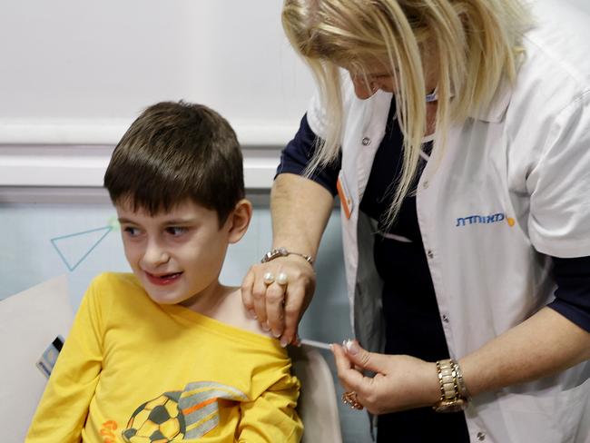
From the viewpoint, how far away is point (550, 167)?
87 centimetres

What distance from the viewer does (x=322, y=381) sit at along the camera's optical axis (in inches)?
42.9

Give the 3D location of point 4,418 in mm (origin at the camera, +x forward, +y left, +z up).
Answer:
(1115, 494, -334)

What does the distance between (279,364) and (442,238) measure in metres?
0.33

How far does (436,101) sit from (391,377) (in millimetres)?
426

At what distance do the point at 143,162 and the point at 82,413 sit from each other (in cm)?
43

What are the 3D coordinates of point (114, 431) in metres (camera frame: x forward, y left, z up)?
(1.03, 0.28, -0.33)

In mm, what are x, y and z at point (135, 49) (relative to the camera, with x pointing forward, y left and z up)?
(1404, 341, 368)

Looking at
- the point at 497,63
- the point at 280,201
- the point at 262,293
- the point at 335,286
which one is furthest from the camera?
the point at 335,286

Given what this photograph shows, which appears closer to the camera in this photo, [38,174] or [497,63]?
[497,63]

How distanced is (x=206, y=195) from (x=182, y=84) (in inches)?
19.2

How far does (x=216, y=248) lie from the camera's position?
106 centimetres

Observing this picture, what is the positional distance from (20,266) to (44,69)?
47 centimetres

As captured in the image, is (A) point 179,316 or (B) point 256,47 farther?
(B) point 256,47

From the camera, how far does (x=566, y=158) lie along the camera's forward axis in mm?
855

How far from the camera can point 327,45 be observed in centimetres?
85

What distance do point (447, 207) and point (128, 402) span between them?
592mm

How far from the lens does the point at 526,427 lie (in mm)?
1090

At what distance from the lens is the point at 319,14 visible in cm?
84

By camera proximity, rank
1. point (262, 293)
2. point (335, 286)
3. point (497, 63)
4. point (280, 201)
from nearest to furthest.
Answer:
point (497, 63) < point (262, 293) < point (280, 201) < point (335, 286)

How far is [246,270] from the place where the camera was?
5.00ft

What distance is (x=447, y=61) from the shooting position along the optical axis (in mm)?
857
